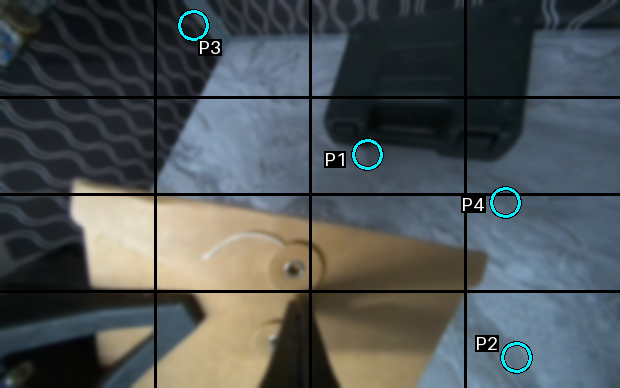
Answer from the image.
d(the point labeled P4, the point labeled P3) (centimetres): 78
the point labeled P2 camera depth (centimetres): 23
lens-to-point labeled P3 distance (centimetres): 60
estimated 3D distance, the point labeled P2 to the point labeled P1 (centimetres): 28
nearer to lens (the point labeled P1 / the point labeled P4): point labeled P4
